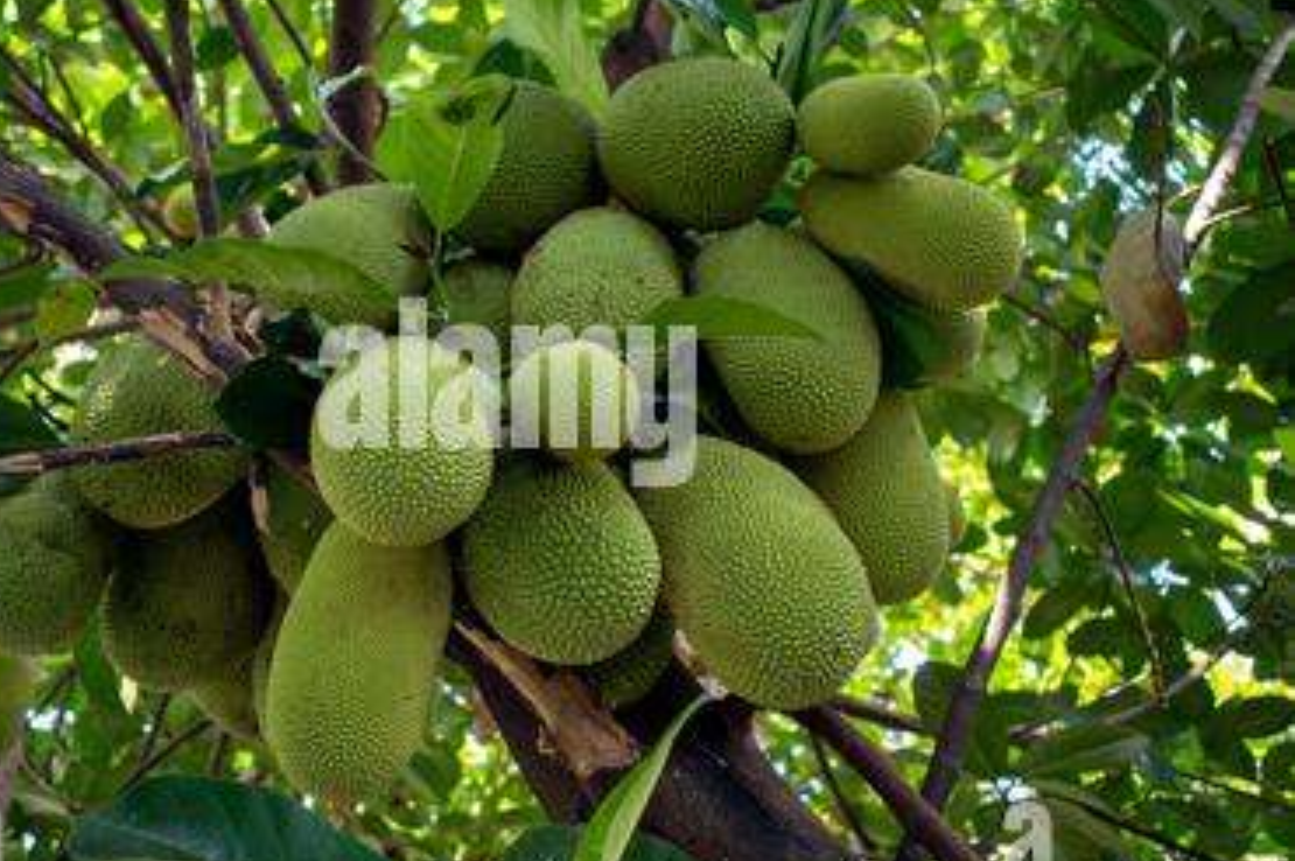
**Question:** In the real world, how wide is the green jackfruit at column 358, row 666? Tell me briefly.
**Answer:** Close to 0.17 metres.

**Question:** Estimate how far the green jackfruit at column 358, row 666 lies from the cluster of jackfruit at column 561, row 477 in the physical scene. Tell me briefly.
**Answer:** approx 0.29 metres

